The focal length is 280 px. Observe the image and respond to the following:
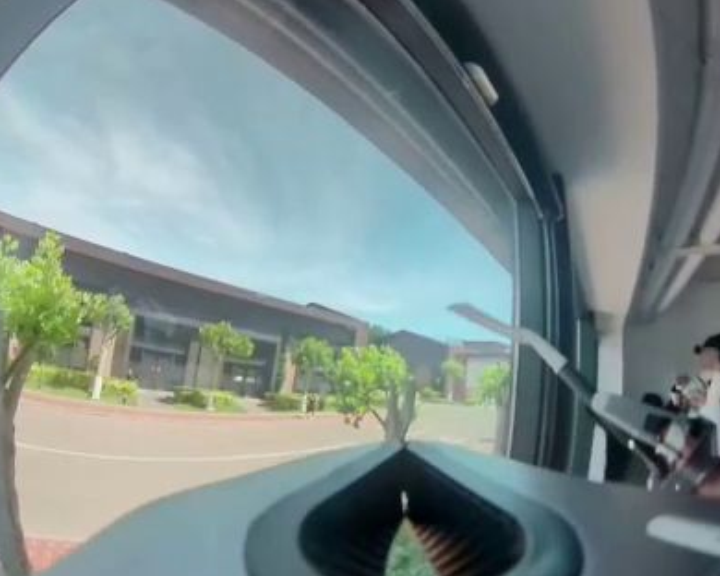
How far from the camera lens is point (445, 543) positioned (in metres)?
0.071

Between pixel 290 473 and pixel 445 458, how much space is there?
0.052m

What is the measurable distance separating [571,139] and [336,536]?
690mm

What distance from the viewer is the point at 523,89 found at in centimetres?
38.9

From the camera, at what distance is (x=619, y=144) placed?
1.314 feet

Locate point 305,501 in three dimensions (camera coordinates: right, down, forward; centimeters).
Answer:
(-1.6, 5.6, 6.2)

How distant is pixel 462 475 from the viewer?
0.231ft

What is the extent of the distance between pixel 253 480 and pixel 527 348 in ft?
1.846

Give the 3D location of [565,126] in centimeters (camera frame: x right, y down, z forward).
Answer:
(38.7, -32.7, 42.3)

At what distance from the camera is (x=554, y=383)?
45.8 centimetres

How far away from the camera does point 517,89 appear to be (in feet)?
1.288

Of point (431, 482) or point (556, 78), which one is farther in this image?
point (556, 78)

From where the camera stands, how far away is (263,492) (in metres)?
0.066

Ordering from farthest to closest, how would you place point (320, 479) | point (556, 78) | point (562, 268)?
point (562, 268) → point (556, 78) → point (320, 479)

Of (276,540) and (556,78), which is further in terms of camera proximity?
(556,78)

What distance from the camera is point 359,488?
7.3 cm

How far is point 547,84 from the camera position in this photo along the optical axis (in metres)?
0.362

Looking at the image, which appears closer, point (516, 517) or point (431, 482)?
point (516, 517)

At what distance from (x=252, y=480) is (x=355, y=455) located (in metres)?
0.035

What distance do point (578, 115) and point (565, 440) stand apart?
64.4 cm

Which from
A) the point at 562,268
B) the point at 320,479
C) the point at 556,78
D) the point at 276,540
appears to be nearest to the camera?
the point at 276,540

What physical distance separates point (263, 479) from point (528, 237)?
64.7cm

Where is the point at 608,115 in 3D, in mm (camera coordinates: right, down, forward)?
(443, -336, 360)
